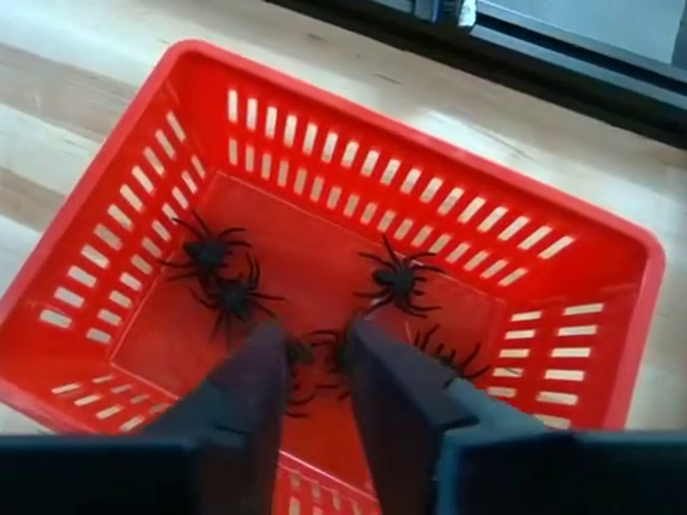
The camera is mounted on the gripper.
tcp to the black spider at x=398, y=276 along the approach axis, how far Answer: about 6.8 cm
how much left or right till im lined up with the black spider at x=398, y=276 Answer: 3.5 cm to the right
